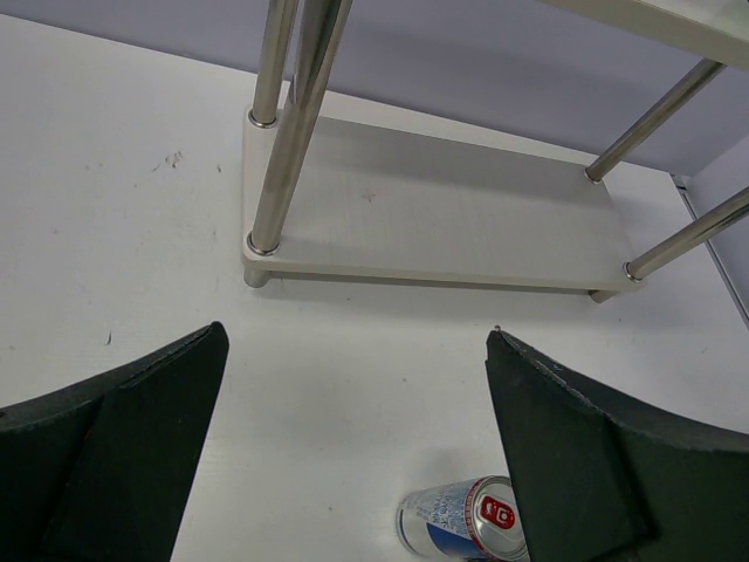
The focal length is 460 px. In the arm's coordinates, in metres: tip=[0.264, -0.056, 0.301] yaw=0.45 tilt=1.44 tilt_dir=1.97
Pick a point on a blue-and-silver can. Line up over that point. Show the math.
Blue-and-silver can: at (466, 520)
Where the gripper would land: (248, 475)
Error right in the picture ≈ 0.134 m
Error up in the picture ≈ -0.037 m
Picture right, in the arm's axes = (cos(yaw), sin(yaw)) = (cos(0.45), sin(0.45)) = (0.900, 0.435)
Picture up, in the arm's axes = (-sin(yaw), cos(yaw)) = (-0.435, 0.900)
Move = error right · picture right + error up · picture up = 0.134 · (0.900, 0.435) + (-0.037) · (-0.435, 0.900) = (0.137, 0.025) m
New position = tip + move = (0.264, -0.056) + (0.137, 0.025) = (0.401, -0.031) m
Distance to move = √(0.137² + 0.025²) = 0.139 m
Lined up to begin with (within 0.02 m)? 0.139 ≥ 0.02, so no
